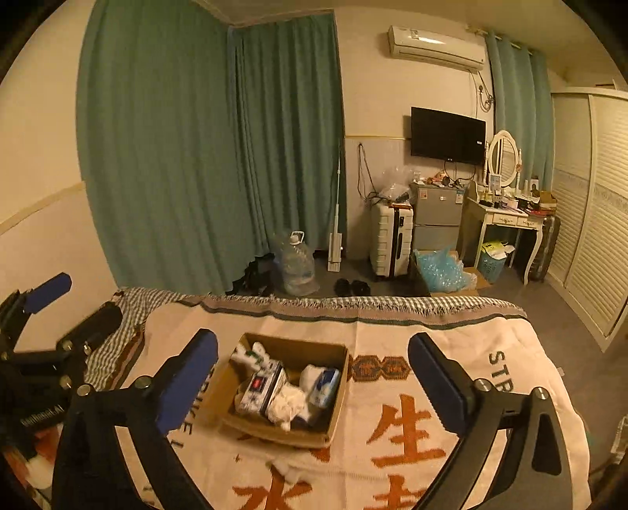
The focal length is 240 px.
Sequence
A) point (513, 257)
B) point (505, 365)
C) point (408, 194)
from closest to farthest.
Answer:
point (505, 365)
point (408, 194)
point (513, 257)

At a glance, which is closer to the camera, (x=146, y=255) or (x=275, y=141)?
(x=146, y=255)

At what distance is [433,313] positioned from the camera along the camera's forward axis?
2.064 feet

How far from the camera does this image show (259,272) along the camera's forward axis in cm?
210.7

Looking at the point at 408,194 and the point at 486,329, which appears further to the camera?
the point at 408,194

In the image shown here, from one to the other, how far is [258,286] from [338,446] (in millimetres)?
1661

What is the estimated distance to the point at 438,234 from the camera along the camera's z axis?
5.588 ft

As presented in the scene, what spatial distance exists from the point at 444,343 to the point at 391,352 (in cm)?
14.4

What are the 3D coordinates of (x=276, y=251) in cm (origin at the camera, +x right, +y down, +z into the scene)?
(-34.6, -11.2, 224.2)

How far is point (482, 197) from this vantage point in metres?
1.64

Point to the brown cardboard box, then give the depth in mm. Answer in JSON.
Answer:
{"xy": [239, 421], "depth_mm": 326}

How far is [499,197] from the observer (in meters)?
1.57

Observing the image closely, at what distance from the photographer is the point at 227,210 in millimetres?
1836

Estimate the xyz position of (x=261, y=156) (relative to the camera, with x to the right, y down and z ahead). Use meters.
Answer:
(-0.471, -0.972, 2.026)

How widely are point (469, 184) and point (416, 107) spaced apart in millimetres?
836

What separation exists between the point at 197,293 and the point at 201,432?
1.21 m

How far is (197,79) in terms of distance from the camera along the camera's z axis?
45.34 inches

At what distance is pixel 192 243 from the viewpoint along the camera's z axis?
1.40 m
